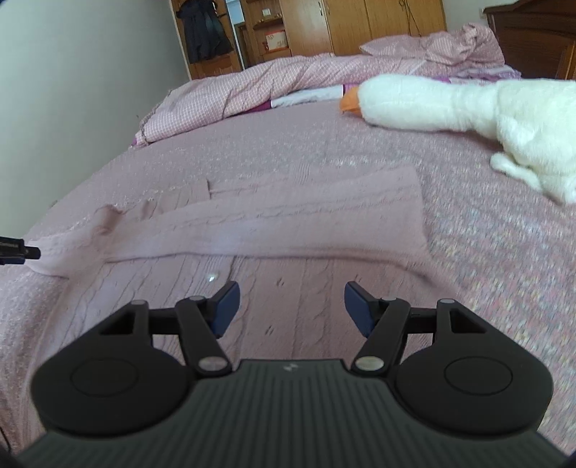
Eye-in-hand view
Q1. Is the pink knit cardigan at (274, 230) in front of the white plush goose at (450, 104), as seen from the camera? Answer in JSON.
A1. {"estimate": true}

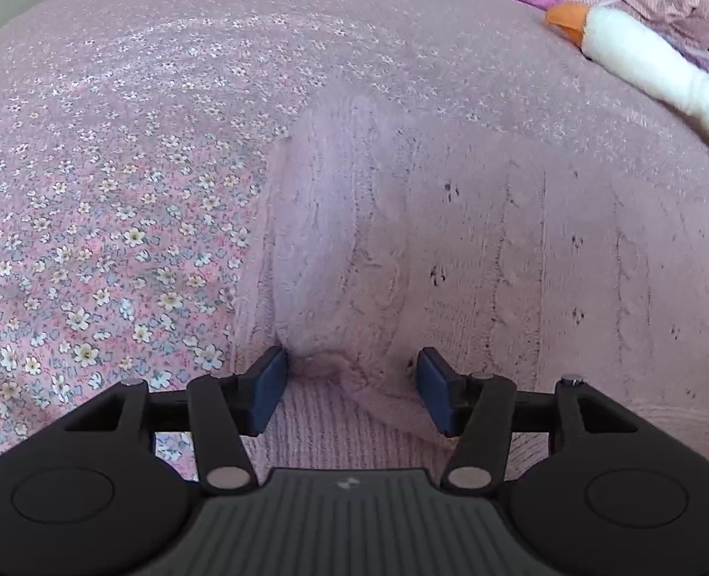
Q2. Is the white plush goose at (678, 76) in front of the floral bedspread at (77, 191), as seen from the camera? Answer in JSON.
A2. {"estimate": false}

